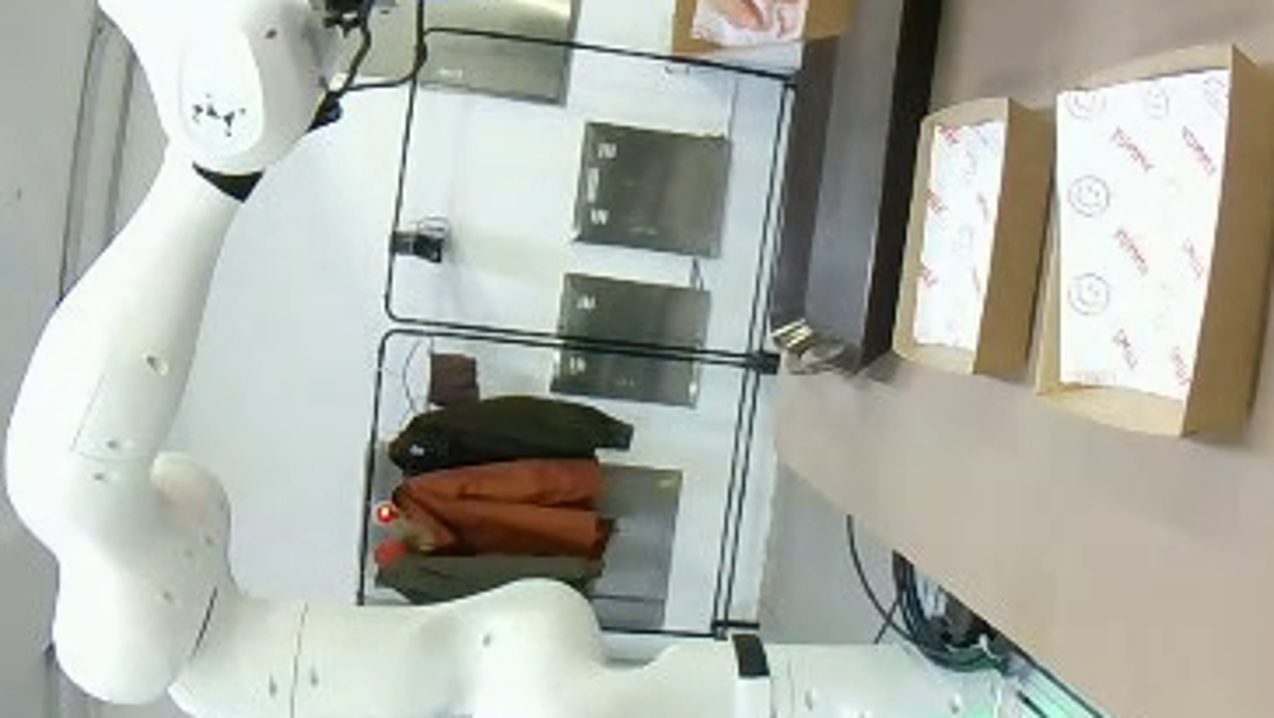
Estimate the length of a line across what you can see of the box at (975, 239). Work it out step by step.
Physical size ≈ 14.8 cm
Edges: (959, 369), (994, 98)
Size in the image = √((994 - 959)² + (369 - 98)²) = 273 px
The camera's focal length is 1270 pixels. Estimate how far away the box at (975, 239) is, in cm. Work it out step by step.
Distance = focal length × physical size / size in the image = 1270 × 14.8 / 273 = 68.8 cm
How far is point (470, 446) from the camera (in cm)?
411.2
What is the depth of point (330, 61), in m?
0.68
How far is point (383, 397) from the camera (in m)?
4.25
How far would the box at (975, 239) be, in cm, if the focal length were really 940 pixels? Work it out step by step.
Distance = focal length × physical size / size in the image = 940 × 14.8 / 273 = 51.0 cm
